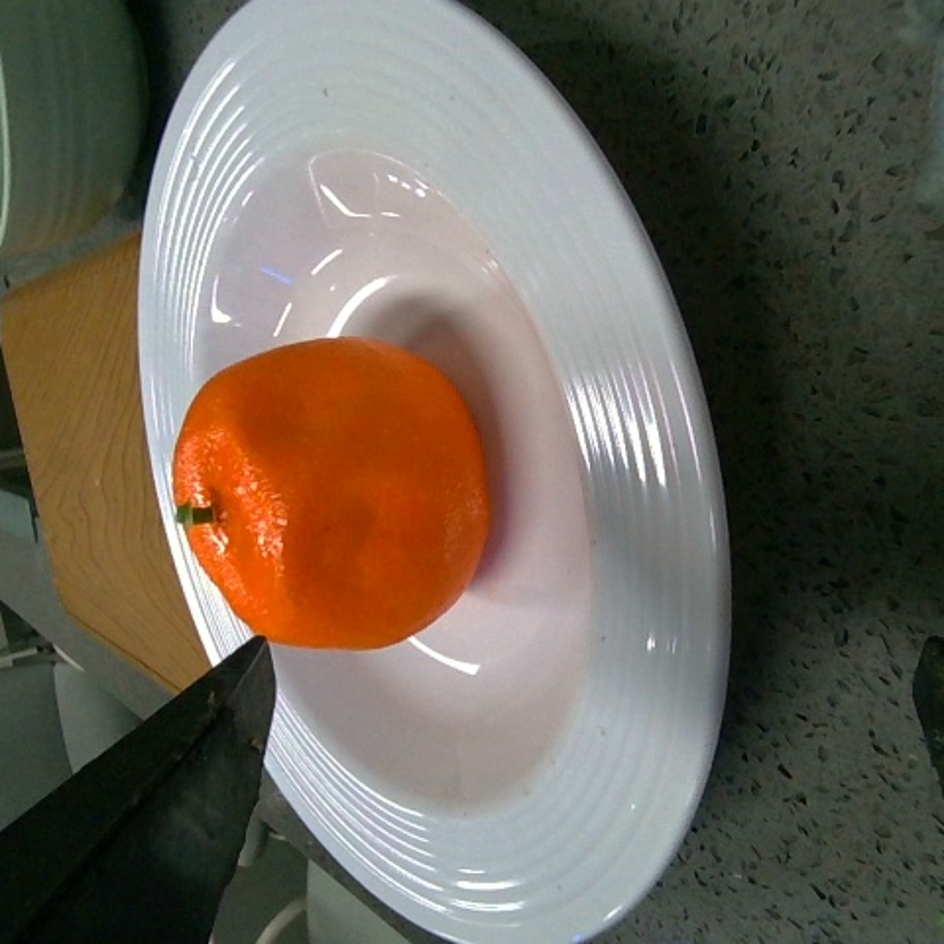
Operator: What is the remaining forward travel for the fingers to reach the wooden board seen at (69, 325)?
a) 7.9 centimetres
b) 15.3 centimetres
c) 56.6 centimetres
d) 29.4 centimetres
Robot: d
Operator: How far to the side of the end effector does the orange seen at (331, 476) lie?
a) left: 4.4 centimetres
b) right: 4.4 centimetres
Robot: a
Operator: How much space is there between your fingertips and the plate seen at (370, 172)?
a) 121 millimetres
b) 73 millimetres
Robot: a
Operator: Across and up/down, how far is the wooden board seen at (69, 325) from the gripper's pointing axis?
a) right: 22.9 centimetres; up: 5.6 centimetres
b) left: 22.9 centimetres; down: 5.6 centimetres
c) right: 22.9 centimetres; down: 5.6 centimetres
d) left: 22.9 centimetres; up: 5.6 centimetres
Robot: b
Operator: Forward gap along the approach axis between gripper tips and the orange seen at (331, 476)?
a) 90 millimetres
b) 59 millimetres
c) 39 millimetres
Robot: b
